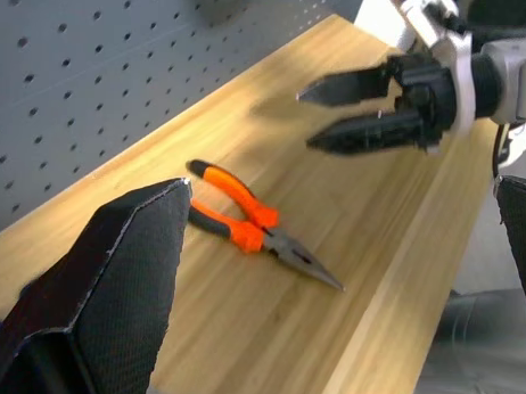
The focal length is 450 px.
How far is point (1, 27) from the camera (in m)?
0.231
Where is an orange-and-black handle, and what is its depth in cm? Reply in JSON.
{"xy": [260, 214], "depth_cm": 35.9}
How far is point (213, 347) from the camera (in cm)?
29.2
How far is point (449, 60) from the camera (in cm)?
31.0
